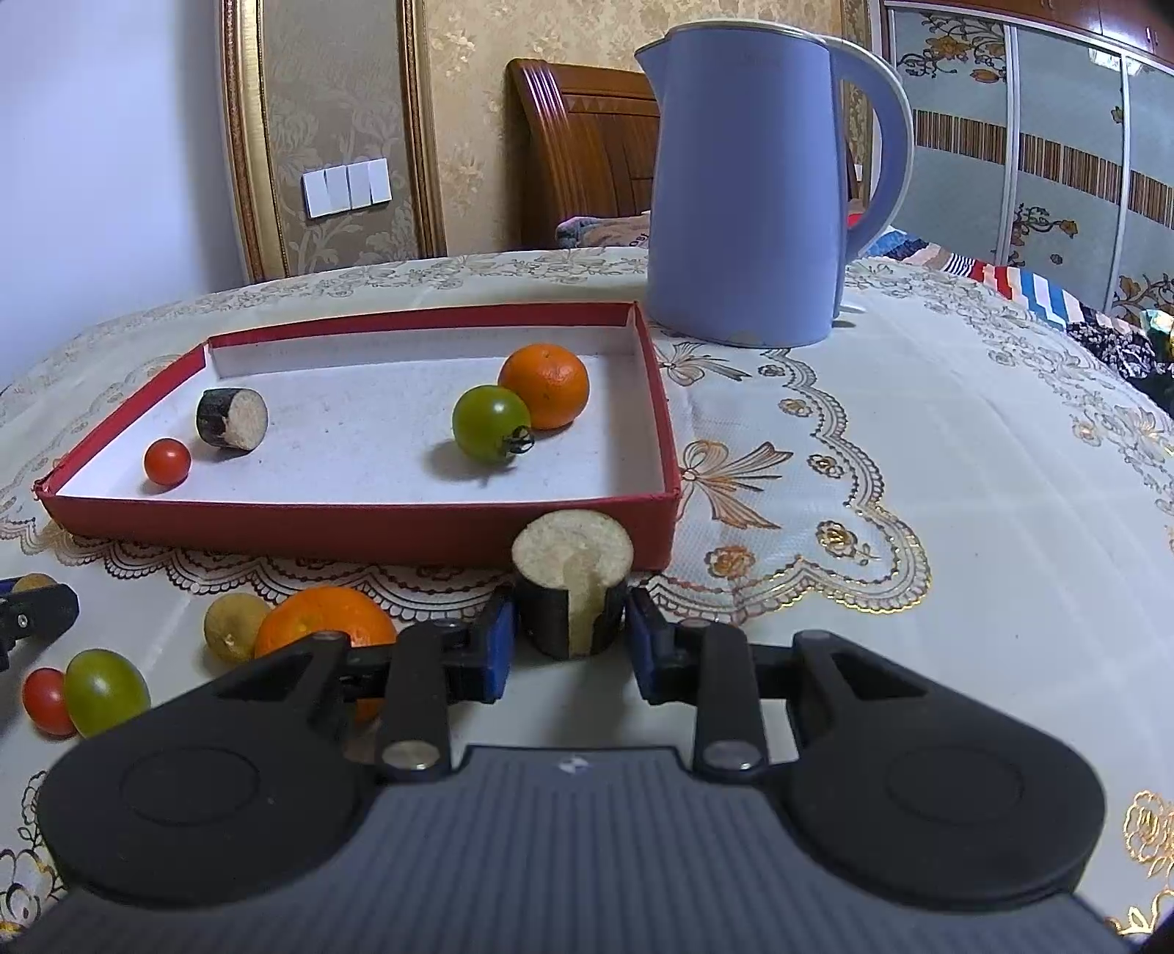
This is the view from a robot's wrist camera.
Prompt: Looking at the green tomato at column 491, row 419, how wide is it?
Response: 3.5cm.

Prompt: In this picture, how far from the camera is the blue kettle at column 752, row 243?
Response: 33.1cm.

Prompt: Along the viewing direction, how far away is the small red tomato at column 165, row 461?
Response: 23.3cm.

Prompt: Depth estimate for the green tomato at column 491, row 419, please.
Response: 23.0cm.

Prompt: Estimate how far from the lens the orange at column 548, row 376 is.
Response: 25.1cm.

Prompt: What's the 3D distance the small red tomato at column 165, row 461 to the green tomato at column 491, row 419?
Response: 18.3cm.

